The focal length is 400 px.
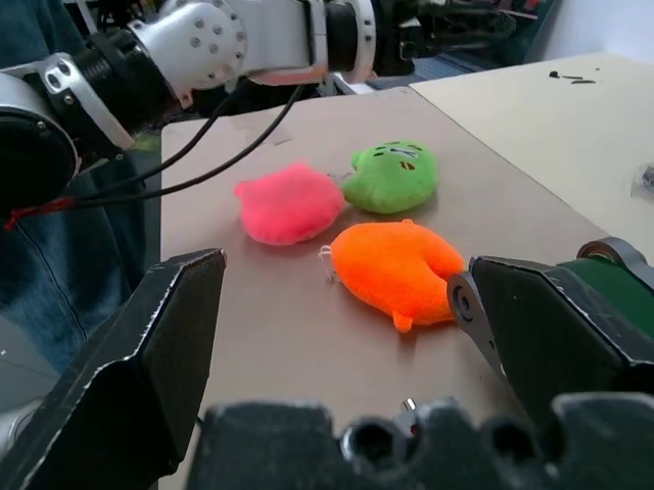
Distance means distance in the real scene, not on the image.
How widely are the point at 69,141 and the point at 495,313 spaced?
24.8cm

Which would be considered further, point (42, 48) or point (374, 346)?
point (42, 48)

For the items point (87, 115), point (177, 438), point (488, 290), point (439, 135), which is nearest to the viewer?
point (177, 438)

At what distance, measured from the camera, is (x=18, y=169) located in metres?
0.22

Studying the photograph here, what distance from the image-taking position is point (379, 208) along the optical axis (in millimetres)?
383

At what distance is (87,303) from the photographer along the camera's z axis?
29.60 inches

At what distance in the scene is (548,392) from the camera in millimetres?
71

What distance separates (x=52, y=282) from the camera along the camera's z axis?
27.41 inches

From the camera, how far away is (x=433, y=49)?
29.6 centimetres

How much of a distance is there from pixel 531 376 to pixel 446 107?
0.59m

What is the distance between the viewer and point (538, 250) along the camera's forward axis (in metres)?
0.36

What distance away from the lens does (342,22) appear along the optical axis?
0.27 metres

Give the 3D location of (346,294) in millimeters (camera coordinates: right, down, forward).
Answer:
(21, 41, 334)

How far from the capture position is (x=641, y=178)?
430 mm

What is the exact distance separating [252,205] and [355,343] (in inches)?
6.02

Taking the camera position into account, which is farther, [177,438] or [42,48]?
[42,48]

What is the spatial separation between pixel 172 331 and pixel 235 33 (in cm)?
23.9

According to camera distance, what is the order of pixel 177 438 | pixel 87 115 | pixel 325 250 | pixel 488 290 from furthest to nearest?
pixel 325 250, pixel 87 115, pixel 488 290, pixel 177 438

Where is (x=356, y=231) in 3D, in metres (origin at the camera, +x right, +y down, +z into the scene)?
(0.027, -0.010, 0.313)

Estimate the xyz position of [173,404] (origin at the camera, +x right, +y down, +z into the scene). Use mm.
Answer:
(-24, 26, 64)

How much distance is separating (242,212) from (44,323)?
0.58 meters

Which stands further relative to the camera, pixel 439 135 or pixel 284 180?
pixel 439 135

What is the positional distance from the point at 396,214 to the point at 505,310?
1.043 ft
